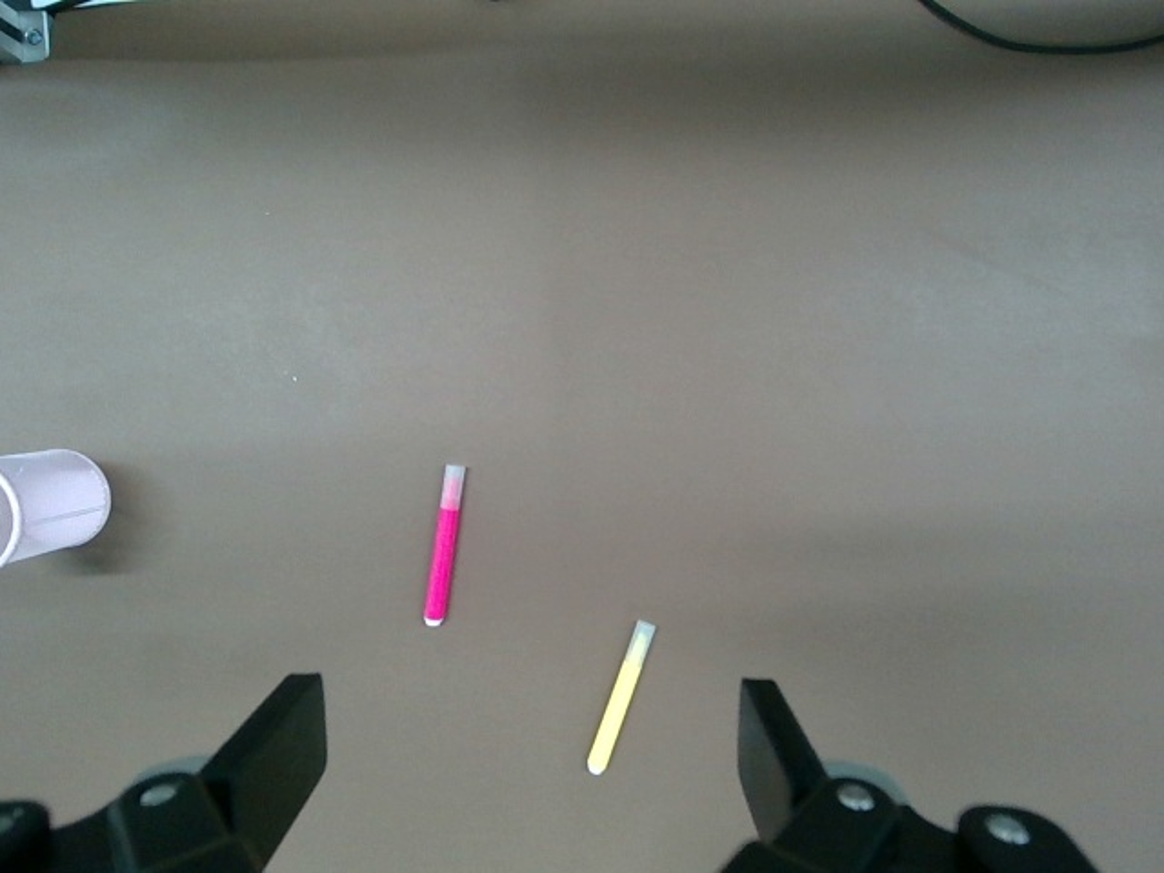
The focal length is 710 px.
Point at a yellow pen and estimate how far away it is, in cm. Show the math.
Position in the image: (621, 699)
Edge pixels: (593, 773), (647, 623)
Apparent size = √((647 - 593)² + (773 - 623)²) = 159 px
Actual size ≈ 13.5 cm
Depth = focal length · actual size / apparent size = 710 · 13.5 / 159 = 60.3 cm
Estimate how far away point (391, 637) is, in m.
0.58
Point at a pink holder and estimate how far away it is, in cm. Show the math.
Position in the image: (57, 506)
Edge pixels: (55, 450), (55, 550)
Apparent size = 550 - 450 = 100 px
Actual size ≈ 7.9 cm
Depth = focal length · actual size / apparent size = 710 · 7.9 / 100 = 56.1 cm
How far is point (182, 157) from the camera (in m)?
0.57
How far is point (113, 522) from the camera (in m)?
0.58
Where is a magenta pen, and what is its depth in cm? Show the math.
Position in the image: (444, 544)
Edge pixels: (433, 627), (456, 466)
Apparent size = √((456 - 433)² + (627 - 466)²) = 163 px
Actual size ≈ 13.3 cm
Depth = focal length · actual size / apparent size = 710 · 13.3 / 163 = 57.9 cm
